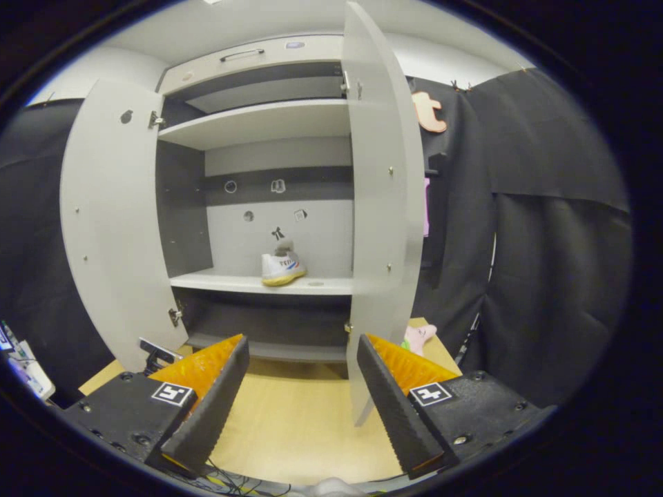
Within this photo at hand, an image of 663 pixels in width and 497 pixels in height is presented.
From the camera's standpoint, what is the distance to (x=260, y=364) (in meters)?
0.561

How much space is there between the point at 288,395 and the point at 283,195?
665 mm

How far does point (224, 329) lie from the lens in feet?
1.834

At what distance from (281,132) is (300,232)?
358mm

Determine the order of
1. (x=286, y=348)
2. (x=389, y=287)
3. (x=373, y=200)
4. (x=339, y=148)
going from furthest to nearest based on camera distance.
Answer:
(x=339, y=148), (x=286, y=348), (x=373, y=200), (x=389, y=287)

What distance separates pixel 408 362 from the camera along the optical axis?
105mm

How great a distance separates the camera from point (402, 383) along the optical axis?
0.086 metres

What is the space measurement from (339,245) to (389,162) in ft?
1.728

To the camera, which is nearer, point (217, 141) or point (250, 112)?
point (250, 112)

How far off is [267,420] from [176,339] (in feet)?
1.104

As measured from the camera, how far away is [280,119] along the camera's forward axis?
439 millimetres

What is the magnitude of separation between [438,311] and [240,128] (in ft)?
3.972

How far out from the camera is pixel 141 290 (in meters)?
0.343

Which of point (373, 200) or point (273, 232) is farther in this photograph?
point (273, 232)

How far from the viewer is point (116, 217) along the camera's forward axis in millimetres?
277

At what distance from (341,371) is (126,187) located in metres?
0.766

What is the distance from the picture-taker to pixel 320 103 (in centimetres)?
36.3

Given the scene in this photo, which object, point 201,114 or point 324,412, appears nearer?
point 324,412

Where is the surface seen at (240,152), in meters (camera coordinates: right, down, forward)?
(-0.292, -0.371, 0.632)

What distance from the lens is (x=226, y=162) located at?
0.639 m

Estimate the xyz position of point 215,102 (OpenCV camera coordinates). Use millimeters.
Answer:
(-355, -555, 498)

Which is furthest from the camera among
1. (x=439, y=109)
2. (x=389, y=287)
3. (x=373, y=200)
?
(x=439, y=109)

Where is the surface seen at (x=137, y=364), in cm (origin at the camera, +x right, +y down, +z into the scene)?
(-40.4, 28.8, 26.9)
